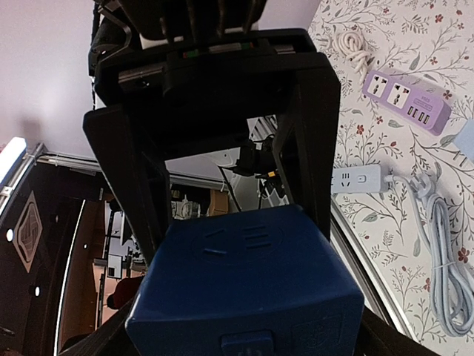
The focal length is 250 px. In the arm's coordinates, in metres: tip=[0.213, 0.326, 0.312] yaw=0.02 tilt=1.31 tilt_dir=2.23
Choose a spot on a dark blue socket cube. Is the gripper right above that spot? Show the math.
Dark blue socket cube: at (252, 283)
Spot straight below the gripper: (468, 261)
Offset right in the picture ≈ 0.039 m, ignoring height (the point only appears left of the landing spot because of the viewpoint)
Offset up in the picture ≈ 0.008 m, ignoring height (the point only appears below the landing spot because of the viewpoint)
Picture right, in the arm's axes = (cos(yaw), sin(yaw)) = (cos(0.02), sin(0.02)) = (1.000, 0.020)
Picture up, in the arm's axes = (-sin(yaw), cos(yaw)) = (-0.020, 1.000)
Move = offset right × picture right + offset up × picture up = 0.039 × (1.000, 0.020) + 0.008 × (-0.020, 1.000) = (0.039, 0.009) m
New position = tip + move = (0.213, 0.326) + (0.039, 0.009) = (0.252, 0.335) m
Distance to move = √(0.039² + 0.009²) = 0.040 m
Lined up (within 0.02 m)? 0.040 ≥ 0.02, so no
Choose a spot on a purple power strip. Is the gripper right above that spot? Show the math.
Purple power strip: at (418, 107)
Spot straight below the gripper: (468, 261)
Offset right in the picture ≈ 0.010 m, ignoring height (the point only appears left of the landing spot because of the viewpoint)
Offset up in the picture ≈ 0.209 m
Picture right, in the arm's axes = (cos(yaw), sin(yaw)) = (cos(0.02), sin(0.02)) = (1.000, 0.020)
Picture up, in the arm's axes = (-sin(yaw), cos(yaw)) = (-0.020, 1.000)
Move = offset right × picture right + offset up × picture up = 0.010 × (1.000, 0.020) + 0.209 × (-0.020, 1.000) = (0.006, 0.209) m
New position = tip + move = (0.213, 0.326) + (0.006, 0.209) = (0.219, 0.535) m
Distance to move = √(0.006² + 0.209²) = 0.209 m
Lined up (within 0.02 m)? 0.209 ≥ 0.02, so no
